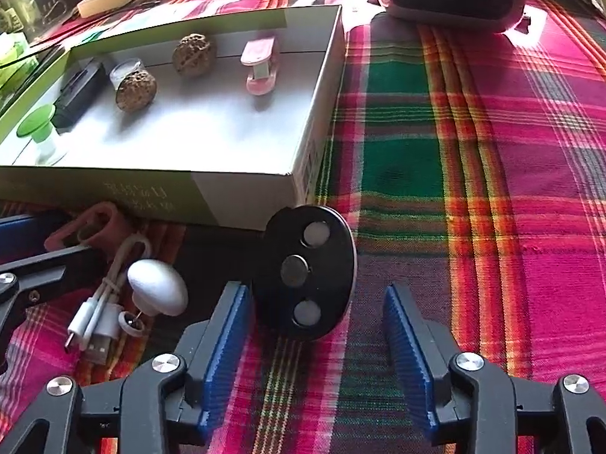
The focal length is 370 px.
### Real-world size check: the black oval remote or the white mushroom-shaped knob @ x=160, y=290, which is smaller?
the white mushroom-shaped knob

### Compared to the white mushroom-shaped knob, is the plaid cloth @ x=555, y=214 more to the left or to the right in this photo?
right

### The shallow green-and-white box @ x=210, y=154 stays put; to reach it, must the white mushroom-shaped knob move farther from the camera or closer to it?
farther

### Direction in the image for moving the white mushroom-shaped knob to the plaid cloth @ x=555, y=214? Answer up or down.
up

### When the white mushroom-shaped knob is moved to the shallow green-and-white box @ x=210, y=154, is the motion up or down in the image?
up

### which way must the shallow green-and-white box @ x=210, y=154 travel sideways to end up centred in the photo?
right

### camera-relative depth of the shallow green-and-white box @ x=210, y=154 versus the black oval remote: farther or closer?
farther

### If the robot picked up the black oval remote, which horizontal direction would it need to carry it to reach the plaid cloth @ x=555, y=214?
right

